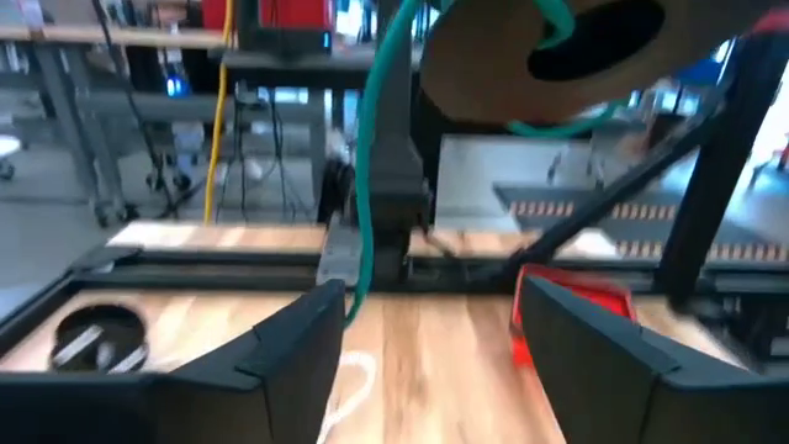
<question>I need to line up with the black reel. How far sideways?
A. 258 millimeters to the left B. 258 millimeters to the right</question>
<answer>A</answer>
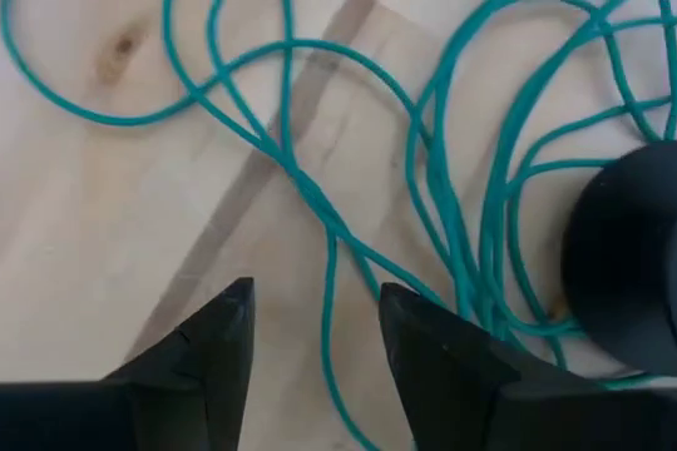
<question>I need to line up with the black disc. How far sideways?
A. 75 millimeters to the right B. 75 millimeters to the left</question>
<answer>A</answer>
